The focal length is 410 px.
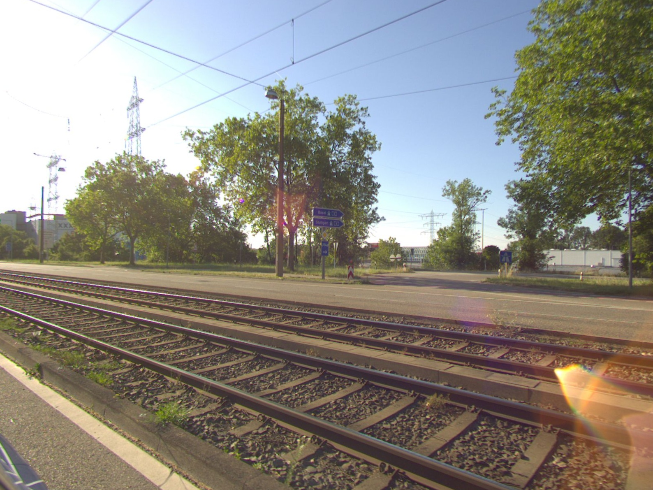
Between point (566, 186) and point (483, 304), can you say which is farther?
point (566, 186)

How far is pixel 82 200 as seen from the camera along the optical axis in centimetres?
5126

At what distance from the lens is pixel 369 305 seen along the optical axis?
12.2 meters

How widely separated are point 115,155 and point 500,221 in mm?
56393

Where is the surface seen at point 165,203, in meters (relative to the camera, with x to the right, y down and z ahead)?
(-20.45, -5.21, 52.29)

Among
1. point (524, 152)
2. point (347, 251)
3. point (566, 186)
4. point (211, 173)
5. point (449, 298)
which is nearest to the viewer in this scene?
point (449, 298)

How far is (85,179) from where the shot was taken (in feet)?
168

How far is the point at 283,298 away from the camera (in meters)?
13.9

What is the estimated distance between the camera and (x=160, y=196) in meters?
51.5

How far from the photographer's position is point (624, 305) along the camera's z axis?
13.6 meters

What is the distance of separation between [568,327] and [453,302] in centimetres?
508

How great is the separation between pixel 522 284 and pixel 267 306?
17.8 metres

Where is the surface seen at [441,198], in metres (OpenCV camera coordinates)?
(20.06, -7.97, 71.53)

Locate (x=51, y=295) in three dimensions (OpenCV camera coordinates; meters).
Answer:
(-9.83, 1.74, 14.66)

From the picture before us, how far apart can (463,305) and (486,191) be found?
61509 millimetres

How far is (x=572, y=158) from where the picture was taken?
2184 cm

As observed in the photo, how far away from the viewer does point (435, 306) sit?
40.1 ft

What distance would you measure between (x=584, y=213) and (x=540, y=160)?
5027mm

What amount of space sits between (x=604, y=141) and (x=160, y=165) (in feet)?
163

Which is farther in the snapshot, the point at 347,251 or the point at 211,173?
the point at 347,251

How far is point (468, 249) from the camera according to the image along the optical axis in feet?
228

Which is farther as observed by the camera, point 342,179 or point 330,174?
point 342,179

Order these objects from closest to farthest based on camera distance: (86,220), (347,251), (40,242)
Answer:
(86,220), (347,251), (40,242)
